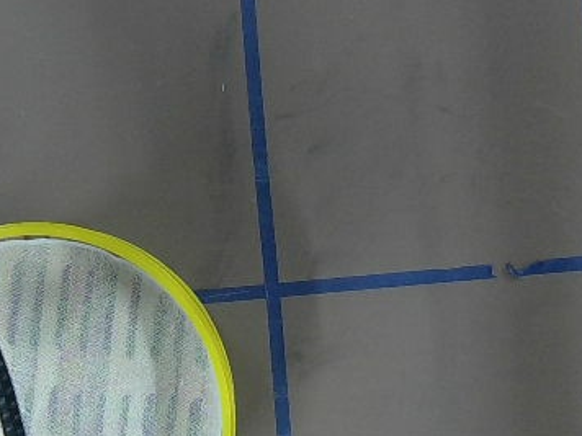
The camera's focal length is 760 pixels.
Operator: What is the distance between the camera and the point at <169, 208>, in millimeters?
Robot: 523 millimeters
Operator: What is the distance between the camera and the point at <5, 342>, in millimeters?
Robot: 426 millimeters
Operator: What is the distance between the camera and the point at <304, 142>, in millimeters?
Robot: 534 millimeters
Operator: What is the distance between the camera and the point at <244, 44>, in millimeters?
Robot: 535 millimeters
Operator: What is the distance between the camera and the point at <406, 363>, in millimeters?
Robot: 531 millimeters
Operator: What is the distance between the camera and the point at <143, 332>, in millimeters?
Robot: 432 millimeters
